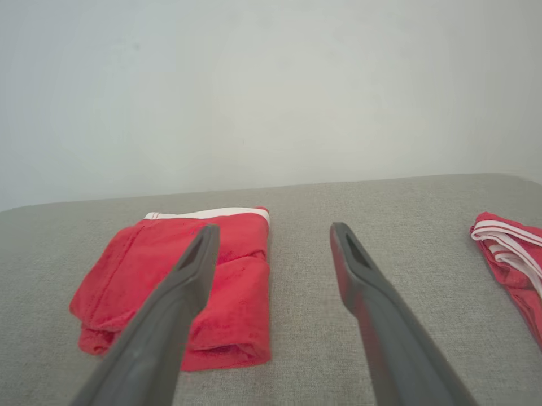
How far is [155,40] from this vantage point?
22.00 inches

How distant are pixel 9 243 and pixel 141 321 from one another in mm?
468

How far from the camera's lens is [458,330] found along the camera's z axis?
0.654 ft

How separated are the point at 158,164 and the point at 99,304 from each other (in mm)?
501

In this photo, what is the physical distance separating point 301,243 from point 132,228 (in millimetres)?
180

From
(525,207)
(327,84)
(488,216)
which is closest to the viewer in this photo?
(488,216)

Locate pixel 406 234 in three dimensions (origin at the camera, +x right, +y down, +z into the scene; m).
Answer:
(0.153, 0.036, 0.303)

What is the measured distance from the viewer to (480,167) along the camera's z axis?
22.92 inches

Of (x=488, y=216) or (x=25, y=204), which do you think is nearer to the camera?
(x=488, y=216)

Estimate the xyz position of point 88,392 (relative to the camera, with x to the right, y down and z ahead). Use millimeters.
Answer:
(-36, 37, 52)

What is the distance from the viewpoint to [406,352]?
5.7cm

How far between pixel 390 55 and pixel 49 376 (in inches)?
25.71

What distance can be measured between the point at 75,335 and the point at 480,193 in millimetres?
508

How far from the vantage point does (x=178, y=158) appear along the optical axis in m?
0.658

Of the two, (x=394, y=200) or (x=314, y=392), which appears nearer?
(x=314, y=392)

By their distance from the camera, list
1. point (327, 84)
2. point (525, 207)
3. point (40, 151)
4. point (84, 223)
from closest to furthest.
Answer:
point (525, 207) → point (84, 223) → point (327, 84) → point (40, 151)

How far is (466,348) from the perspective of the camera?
0.187 meters

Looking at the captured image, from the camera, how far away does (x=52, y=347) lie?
23.4 centimetres

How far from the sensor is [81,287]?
0.746 feet

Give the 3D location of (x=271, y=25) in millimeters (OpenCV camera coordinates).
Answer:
(2, -323, 524)

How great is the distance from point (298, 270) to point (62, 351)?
218 millimetres

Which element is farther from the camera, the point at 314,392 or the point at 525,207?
the point at 525,207

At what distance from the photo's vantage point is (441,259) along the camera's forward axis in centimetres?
26.4
